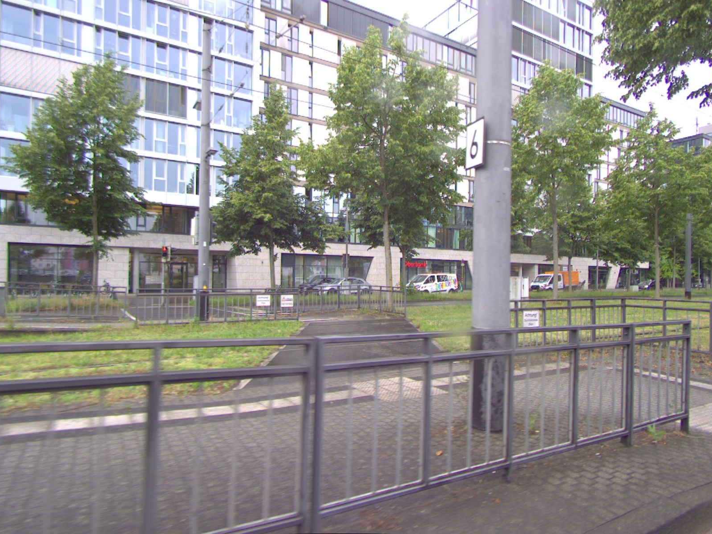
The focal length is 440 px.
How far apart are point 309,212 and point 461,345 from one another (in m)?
20.7

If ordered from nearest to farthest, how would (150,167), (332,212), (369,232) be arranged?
(369,232), (150,167), (332,212)

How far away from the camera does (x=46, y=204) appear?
2133 cm

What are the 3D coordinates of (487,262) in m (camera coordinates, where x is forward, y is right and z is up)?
(3.77, 1.11, 0.04)

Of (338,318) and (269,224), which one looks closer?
(338,318)

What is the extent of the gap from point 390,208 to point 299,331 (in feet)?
35.8

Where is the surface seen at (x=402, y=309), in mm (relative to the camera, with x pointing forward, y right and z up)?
(15334, 1628, -1446)

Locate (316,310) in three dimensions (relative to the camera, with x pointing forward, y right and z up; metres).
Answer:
(15.56, -1.42, -1.50)

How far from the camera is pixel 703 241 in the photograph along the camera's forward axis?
50644mm

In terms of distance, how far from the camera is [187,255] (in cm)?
4253

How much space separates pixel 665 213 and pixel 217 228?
27.6 m

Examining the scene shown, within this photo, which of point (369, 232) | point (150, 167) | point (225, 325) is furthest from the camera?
point (150, 167)

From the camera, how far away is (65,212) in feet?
72.7

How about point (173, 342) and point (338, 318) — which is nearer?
point (173, 342)

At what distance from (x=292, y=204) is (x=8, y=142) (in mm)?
13838

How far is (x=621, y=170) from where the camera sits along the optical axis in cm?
2744

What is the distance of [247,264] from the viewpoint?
39391mm

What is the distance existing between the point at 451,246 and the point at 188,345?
155 feet

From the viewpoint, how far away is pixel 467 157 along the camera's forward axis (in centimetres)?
395

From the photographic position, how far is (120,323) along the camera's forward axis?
33.3 ft

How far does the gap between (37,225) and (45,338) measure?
95.1 ft

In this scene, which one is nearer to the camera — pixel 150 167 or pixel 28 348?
pixel 28 348

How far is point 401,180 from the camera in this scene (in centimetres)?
1741
